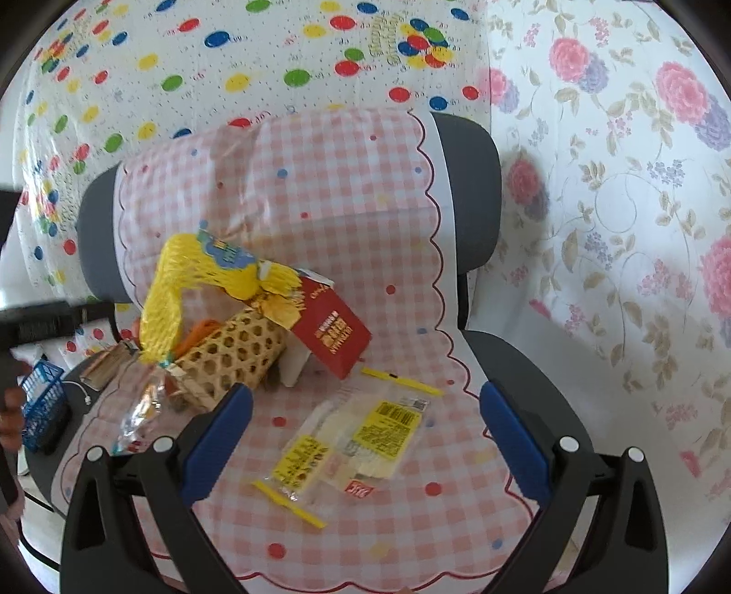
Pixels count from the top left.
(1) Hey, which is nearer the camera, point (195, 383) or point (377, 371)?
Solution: point (195, 383)
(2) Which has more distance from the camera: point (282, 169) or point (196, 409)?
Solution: point (282, 169)
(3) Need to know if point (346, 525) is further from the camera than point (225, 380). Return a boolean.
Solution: False
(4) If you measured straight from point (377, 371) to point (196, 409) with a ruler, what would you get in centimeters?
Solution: 23.7
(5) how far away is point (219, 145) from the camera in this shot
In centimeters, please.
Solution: 32.5
